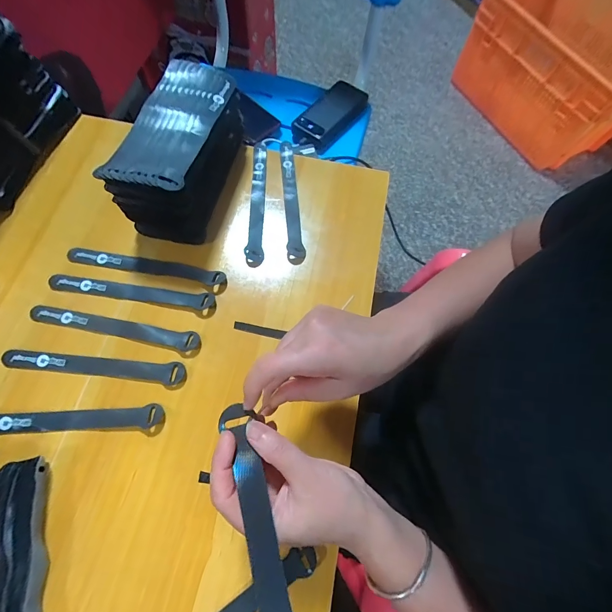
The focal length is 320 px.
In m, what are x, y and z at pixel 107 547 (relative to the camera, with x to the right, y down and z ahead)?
(-0.188, 0.229, 0.307)

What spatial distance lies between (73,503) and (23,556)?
0.170 ft

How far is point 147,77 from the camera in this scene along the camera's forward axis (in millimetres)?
1373

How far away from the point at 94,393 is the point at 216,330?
0.146 metres

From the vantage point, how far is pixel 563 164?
5.567 feet

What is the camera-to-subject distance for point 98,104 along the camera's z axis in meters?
0.753

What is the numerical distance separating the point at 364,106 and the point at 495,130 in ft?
4.867

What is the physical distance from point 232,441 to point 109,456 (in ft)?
0.661

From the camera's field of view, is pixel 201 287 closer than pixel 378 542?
No

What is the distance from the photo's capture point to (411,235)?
1111 millimetres

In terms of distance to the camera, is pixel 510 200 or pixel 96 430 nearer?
pixel 96 430

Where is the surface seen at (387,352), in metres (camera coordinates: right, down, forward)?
(0.062, 0.036, 0.245)

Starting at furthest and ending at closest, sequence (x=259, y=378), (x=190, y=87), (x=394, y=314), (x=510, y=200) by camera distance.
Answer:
(x=510, y=200) > (x=190, y=87) > (x=394, y=314) > (x=259, y=378)

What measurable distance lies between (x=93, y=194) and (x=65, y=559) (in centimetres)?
41.9

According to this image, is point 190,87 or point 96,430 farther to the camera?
point 190,87

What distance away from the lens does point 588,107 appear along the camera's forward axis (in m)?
1.440

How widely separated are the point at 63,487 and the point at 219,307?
23.8cm

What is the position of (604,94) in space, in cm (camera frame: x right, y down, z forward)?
(130.8, -92.4, 141.3)

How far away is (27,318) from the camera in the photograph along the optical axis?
15.31 inches

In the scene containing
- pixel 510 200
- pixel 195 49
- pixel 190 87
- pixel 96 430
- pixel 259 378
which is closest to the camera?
pixel 259 378

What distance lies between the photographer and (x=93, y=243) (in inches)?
16.87

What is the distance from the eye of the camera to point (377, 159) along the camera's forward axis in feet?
4.213

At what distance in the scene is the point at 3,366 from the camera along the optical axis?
36.9cm
